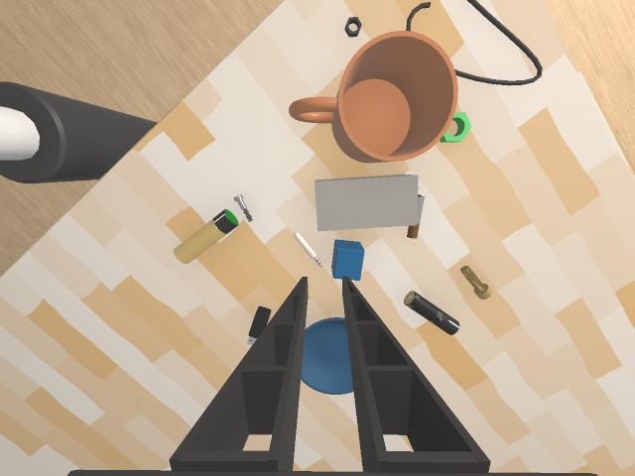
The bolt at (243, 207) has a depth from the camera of 287 millimetres.
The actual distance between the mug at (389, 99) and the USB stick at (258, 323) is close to 271 millimetres.
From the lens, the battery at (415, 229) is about 290 millimetres away.
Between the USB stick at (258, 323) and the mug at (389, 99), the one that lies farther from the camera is the USB stick.
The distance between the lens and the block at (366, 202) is 249 millimetres.
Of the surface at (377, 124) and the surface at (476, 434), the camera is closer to the surface at (377, 124).
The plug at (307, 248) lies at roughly 298 millimetres from the camera.
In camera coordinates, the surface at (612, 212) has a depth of 296 millimetres.
